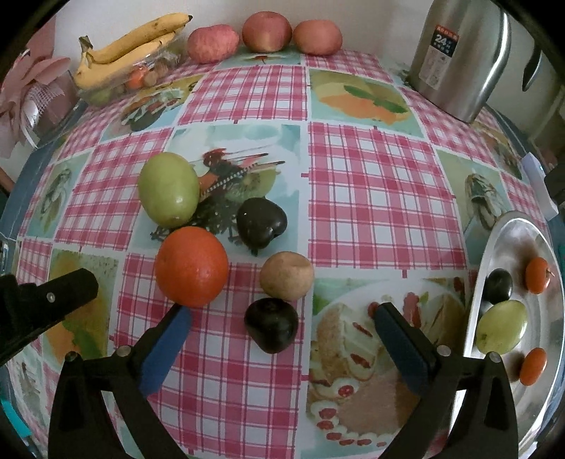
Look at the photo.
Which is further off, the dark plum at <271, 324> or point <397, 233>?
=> Point <397, 233> is further.
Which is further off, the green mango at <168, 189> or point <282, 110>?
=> Point <282, 110> is further.
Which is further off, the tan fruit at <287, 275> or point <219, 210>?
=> Point <219, 210> is further.
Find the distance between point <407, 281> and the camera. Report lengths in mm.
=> Point <407, 281> sits about 113 mm away.
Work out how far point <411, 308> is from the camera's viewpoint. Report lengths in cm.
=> Its depth is about 10.7 cm.
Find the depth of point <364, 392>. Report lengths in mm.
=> Estimated at 92 mm.
